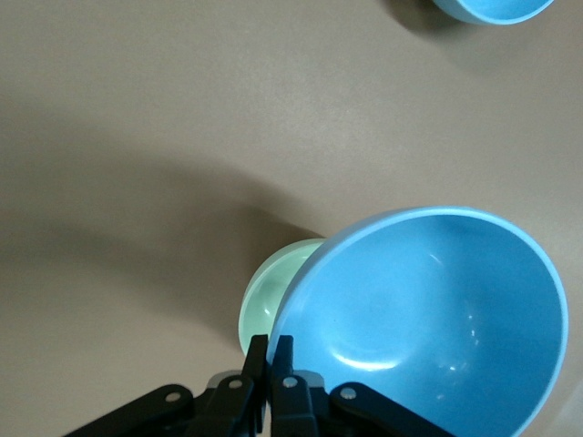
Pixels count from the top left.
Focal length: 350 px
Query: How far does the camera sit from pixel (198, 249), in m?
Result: Approximately 0.298 m
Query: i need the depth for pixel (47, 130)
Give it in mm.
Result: Approximately 246 mm
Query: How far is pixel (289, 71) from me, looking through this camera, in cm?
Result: Approximately 27.7 cm
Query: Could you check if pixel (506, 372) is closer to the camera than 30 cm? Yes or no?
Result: Yes
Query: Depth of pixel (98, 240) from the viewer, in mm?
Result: Approximately 275 mm
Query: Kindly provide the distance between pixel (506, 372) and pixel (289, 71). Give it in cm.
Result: Approximately 24.3 cm
